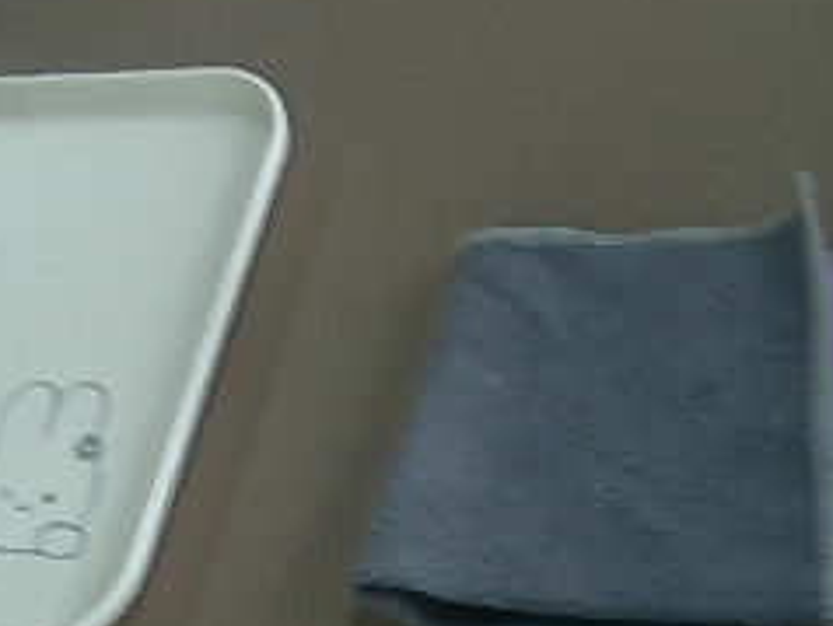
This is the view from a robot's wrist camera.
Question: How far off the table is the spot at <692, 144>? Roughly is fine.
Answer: About 0 centimetres

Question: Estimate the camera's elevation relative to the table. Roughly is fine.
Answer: About 38 centimetres

